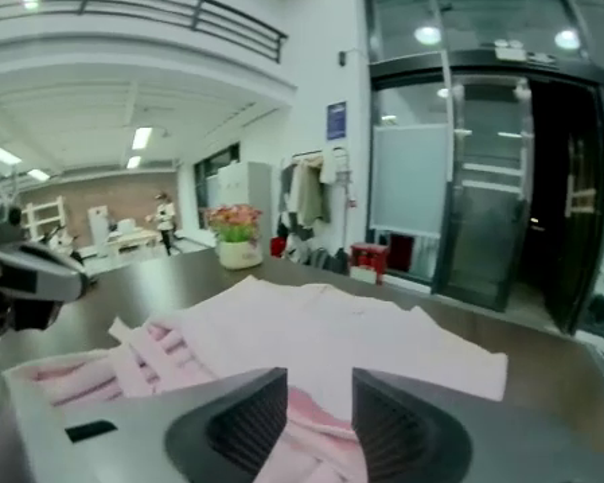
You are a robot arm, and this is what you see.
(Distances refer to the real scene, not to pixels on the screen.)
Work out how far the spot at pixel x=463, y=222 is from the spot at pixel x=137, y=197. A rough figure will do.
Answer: Estimated: 8.1 metres.
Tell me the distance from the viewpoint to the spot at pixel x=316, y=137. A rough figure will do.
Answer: About 2.5 metres.
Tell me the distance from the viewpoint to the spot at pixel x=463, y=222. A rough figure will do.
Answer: 1.7 metres.
